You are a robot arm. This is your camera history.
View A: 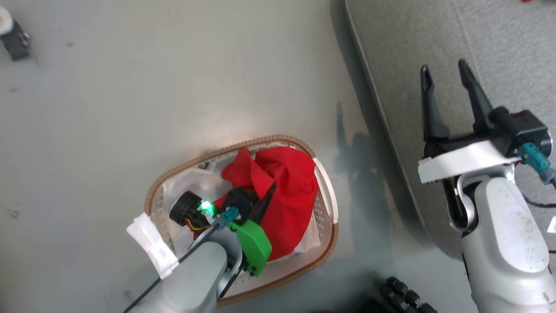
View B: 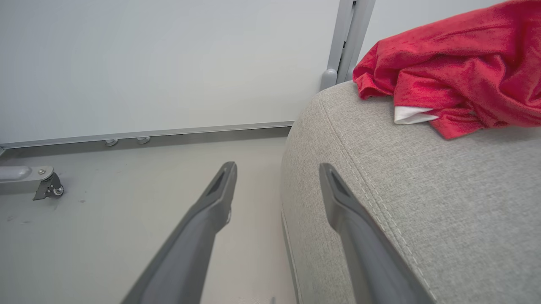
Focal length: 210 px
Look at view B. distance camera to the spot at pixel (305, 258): 23.3 cm
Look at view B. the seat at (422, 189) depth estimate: 14.9 cm
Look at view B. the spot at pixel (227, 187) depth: 9.1 cm
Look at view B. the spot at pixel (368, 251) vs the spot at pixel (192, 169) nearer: the spot at pixel (368, 251)
